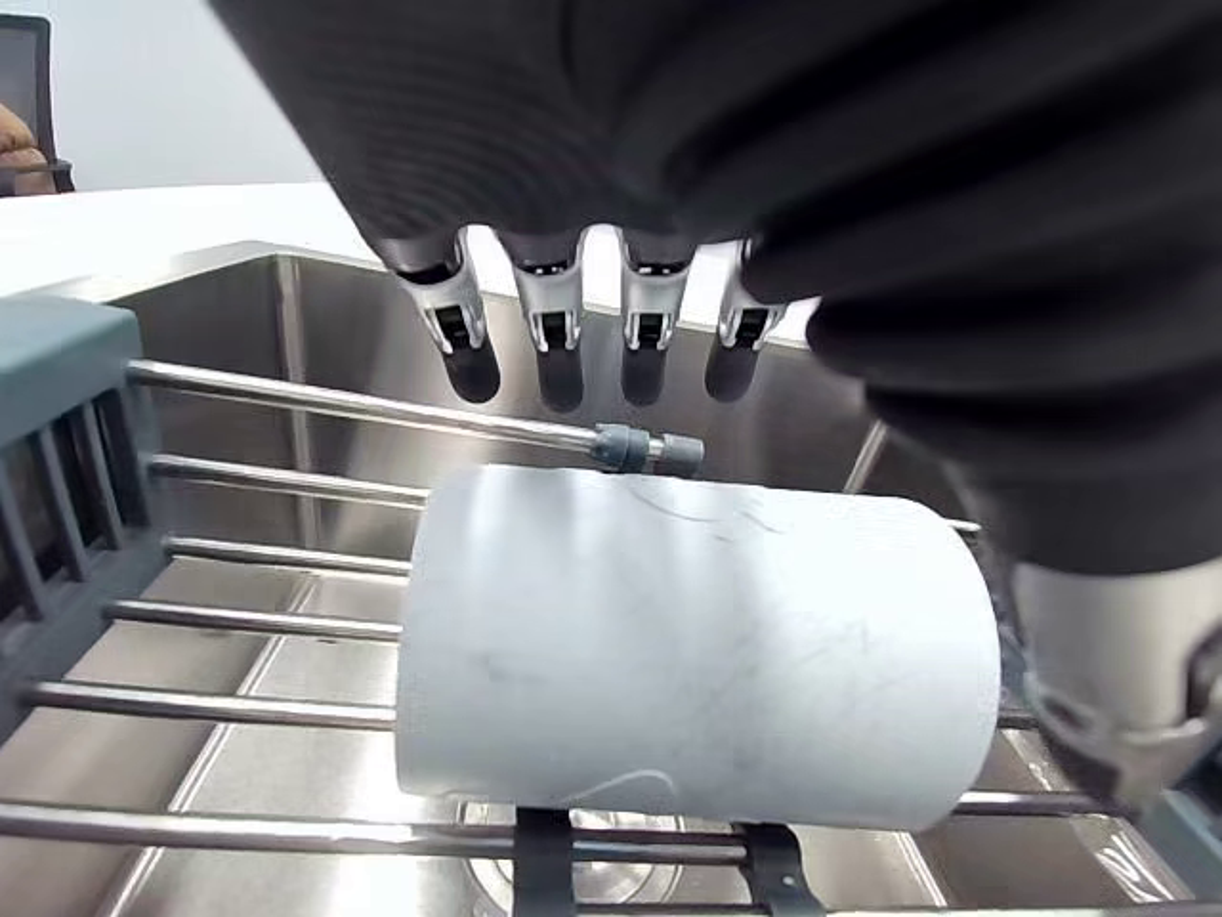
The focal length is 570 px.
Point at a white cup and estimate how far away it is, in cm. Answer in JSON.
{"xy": [699, 660], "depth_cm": 10.3}
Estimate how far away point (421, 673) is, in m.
0.100
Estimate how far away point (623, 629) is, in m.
0.103
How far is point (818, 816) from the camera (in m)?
0.112
